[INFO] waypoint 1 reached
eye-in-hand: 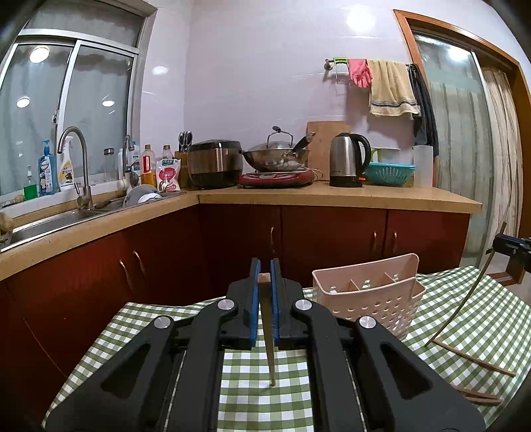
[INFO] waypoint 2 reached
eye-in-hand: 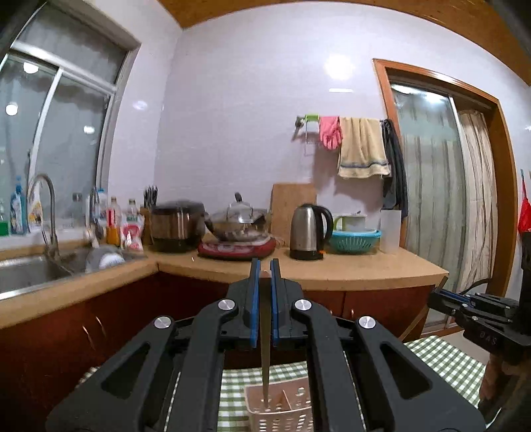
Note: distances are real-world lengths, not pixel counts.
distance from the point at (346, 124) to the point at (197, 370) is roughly 122 cm
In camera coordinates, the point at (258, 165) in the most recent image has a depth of 123 cm.
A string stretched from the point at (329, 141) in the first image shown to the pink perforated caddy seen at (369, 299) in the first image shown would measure 104 cm.
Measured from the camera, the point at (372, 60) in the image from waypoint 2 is 103 cm away.
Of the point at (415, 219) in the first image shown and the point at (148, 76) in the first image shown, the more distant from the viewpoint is the point at (148, 76) in the first image shown.
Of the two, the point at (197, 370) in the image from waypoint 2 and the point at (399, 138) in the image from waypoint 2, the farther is the point at (399, 138) in the image from waypoint 2.
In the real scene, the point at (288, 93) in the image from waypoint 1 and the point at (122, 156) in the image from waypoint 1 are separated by 106 cm, point to point.
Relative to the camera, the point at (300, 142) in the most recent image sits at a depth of 117 cm.
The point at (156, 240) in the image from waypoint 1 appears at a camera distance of 61 cm.
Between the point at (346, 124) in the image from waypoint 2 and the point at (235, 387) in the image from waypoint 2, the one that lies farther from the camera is the point at (346, 124) in the image from waypoint 2.
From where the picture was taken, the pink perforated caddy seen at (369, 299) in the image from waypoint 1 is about 21 cm away.
